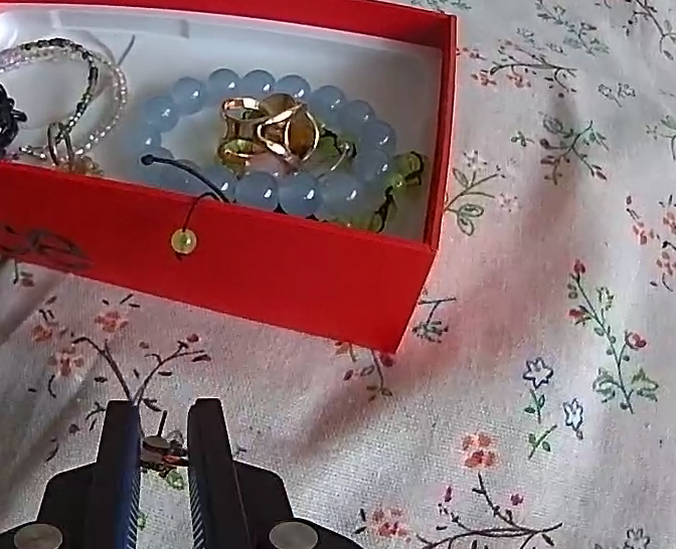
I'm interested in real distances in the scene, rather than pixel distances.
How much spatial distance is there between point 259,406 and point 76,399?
5.2cm

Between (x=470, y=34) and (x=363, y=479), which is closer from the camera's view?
(x=363, y=479)

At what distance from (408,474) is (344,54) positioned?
0.422 ft

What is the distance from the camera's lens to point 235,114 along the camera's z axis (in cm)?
16.7

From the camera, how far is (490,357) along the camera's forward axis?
184 millimetres

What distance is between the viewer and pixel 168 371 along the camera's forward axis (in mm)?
169

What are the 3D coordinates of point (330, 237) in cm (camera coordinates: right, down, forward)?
(-0.2, -0.8, 14.0)

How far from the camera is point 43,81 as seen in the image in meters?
0.19

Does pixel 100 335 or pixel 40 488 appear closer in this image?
pixel 40 488

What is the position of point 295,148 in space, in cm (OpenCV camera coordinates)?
(-1.1, -3.4, 16.6)

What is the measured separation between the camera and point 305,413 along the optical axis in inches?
6.73

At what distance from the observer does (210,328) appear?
0.18 metres

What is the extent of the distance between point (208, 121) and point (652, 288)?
166 millimetres

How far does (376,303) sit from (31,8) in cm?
16.7

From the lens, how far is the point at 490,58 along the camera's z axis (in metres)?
0.26

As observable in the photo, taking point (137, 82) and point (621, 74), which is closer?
point (137, 82)

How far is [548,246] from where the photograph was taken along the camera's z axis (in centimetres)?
21.0

